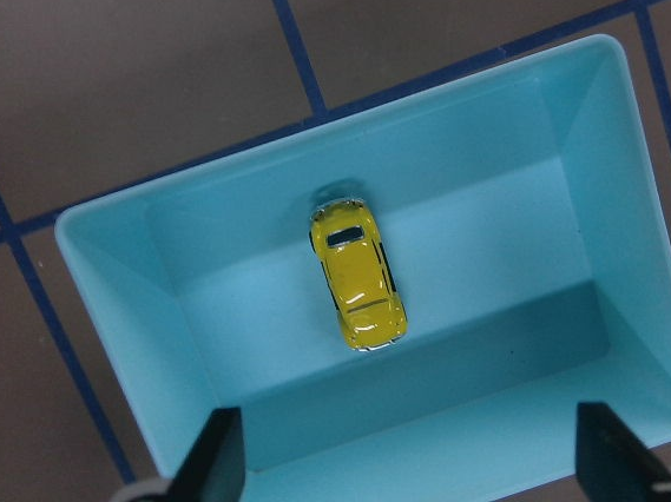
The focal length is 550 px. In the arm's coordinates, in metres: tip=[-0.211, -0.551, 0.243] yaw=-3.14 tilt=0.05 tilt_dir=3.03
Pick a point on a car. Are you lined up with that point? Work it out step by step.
Car: pixel (346, 239)
Going straight down, the gripper lands at: (367, 274)
Gap right in the picture ≈ -0.015 m
Gap up in the picture ≈ 0.024 m
Picture right, in the arm's axes = (cos(yaw), sin(yaw)) = (cos(-3.14), sin(-3.14)) = (-1.000, -0.002)
Picture up, in the arm's axes = (-sin(yaw), cos(yaw)) = (0.002, -1.000)
Move = gap right · picture right + gap up · picture up = -0.015 · (-1.000, -0.002) + 0.024 · (0.002, -1.000) = (0.015, -0.024) m
Goal = tip + move = (-0.211, -0.551) + (0.015, -0.024) = (-0.196, -0.575) m
Length of the move = √(0.015² + (-0.024)²) = 0.028 m
Lined up (within 0.02 m)? 0.028 ≥ 0.02, so no
